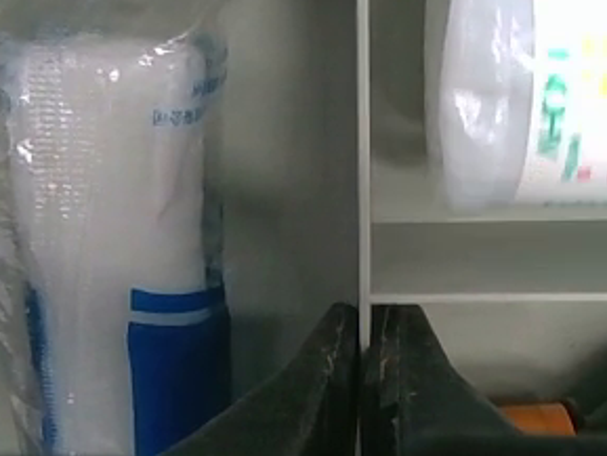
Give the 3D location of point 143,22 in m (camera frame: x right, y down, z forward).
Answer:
(-0.023, -0.030, 0.125)

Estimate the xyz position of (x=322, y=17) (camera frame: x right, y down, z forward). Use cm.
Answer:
(0.3, -3.6, 14.3)

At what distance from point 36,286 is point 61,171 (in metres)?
0.018

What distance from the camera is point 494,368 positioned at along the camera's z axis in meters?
0.175

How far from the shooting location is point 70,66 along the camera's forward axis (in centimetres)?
12.1

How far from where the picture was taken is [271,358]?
0.559 ft

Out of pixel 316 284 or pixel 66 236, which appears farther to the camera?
pixel 316 284

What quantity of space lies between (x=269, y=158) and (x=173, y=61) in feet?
0.122

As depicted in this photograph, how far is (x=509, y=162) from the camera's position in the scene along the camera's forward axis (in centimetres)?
11.3

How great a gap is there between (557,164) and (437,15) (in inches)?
1.05

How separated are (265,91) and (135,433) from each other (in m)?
0.062

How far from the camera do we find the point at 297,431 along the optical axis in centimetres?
8.6

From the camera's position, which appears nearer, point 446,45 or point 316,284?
point 446,45

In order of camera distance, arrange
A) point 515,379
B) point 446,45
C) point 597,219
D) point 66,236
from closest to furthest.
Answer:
point 446,45
point 66,236
point 597,219
point 515,379

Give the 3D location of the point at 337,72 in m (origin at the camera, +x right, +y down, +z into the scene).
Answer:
(0.006, -0.027, 0.147)

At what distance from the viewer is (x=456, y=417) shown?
8.8 centimetres

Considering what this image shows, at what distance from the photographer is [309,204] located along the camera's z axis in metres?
0.158

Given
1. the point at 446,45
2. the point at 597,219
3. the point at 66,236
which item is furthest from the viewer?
the point at 597,219

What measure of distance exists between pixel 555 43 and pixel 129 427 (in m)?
0.088

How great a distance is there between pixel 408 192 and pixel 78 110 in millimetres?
59

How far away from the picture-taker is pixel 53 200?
12.5 centimetres

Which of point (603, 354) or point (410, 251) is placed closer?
point (410, 251)

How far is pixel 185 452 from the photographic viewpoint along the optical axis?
8.2 centimetres
